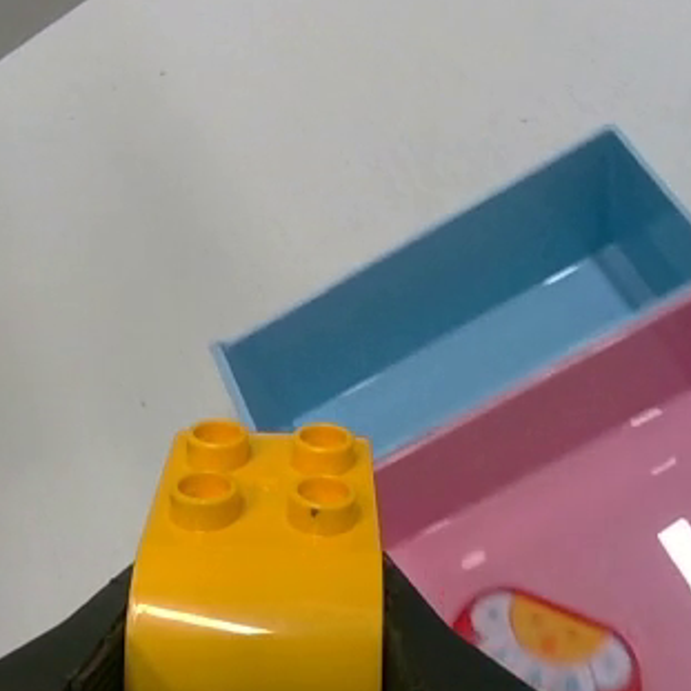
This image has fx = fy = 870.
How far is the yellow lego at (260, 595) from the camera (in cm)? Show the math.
Actual size: about 3.2 cm
Edge pixels: (129, 590), (382, 601)
Apparent size = sqrt((382 - 129)^2 + (601 - 590)^2) = 253 px
Distance = focal length * actual size / apparent size = 870 * 3.2 / 253 = 11.0 cm
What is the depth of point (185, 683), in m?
0.11
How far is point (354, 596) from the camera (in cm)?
10.9
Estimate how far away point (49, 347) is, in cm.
46.1
